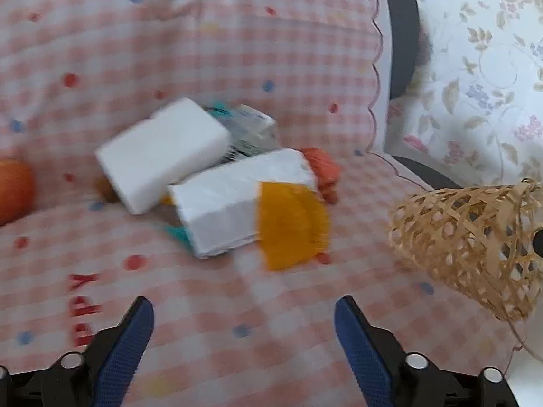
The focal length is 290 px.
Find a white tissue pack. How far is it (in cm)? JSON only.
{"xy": [236, 201], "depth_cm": 23.1}
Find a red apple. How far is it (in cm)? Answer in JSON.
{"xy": [2, 189], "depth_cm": 21.1}
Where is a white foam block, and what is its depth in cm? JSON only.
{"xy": [160, 153], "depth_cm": 22.7}
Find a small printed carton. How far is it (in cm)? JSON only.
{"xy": [252, 128], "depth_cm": 28.6}
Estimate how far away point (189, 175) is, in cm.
23.6
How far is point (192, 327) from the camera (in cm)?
16.6
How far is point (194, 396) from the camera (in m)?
0.135
